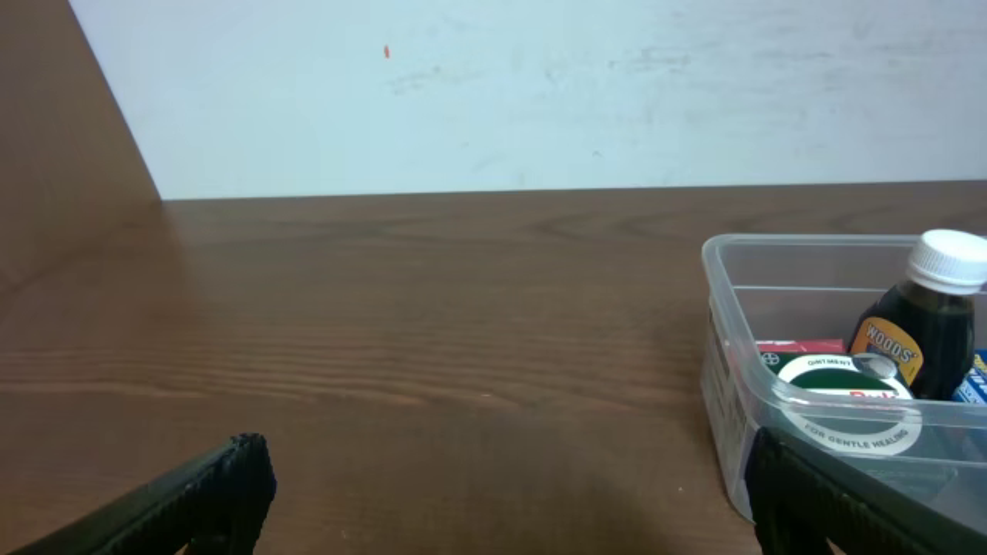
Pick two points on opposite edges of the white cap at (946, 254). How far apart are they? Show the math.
Physical size: about 3.1 cm
Edge pixels: (946, 230), (946, 293)
Apparent size = 293 - 230 = 63 px
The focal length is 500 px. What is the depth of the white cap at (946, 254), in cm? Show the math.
Distance = focal length * physical size / apparent size = 500 * 3.1 / 63 = 24.6 cm
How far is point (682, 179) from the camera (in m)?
0.587
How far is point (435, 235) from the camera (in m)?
0.537
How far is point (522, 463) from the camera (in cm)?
28.6
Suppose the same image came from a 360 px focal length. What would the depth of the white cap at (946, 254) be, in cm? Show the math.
Distance = focal length * physical size / apparent size = 360 * 3.1 / 63 = 17.7 cm
